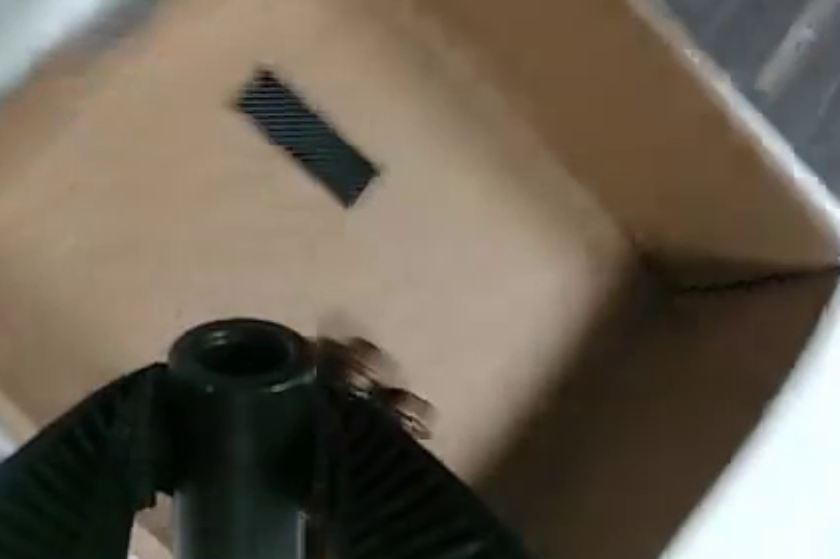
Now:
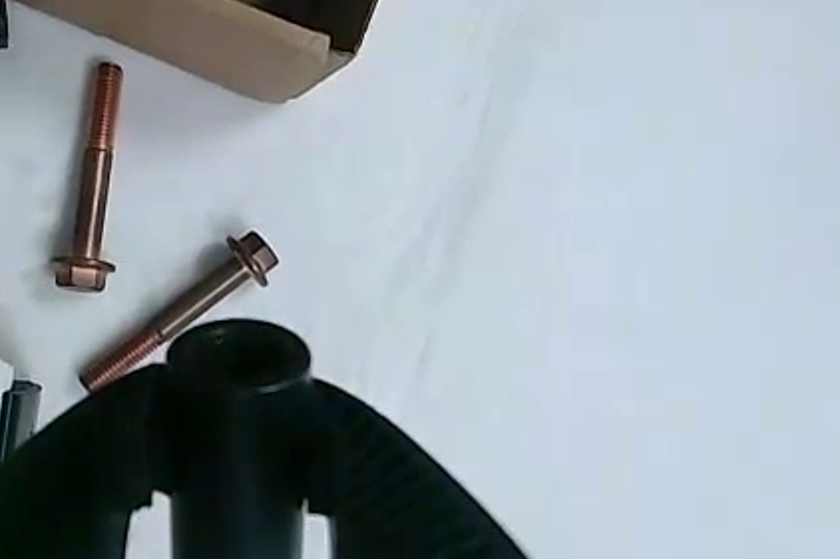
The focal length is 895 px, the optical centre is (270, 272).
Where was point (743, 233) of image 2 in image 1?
out of view
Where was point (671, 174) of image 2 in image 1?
out of view
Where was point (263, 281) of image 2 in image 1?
out of view
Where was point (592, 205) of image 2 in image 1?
out of view
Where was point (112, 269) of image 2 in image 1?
out of view
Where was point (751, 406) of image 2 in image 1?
out of view
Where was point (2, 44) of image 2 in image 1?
out of view
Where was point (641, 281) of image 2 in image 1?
out of view
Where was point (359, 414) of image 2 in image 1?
on the gripper
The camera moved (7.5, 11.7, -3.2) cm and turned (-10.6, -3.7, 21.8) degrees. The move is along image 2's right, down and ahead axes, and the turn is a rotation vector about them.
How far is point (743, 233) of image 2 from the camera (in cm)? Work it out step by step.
In image 1: out of view, so can't triangulate
Depth by eye ≈ 33.3 cm
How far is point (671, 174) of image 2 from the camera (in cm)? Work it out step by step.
In image 1: out of view, so can't triangulate
Depth by eye ≈ 32.9 cm
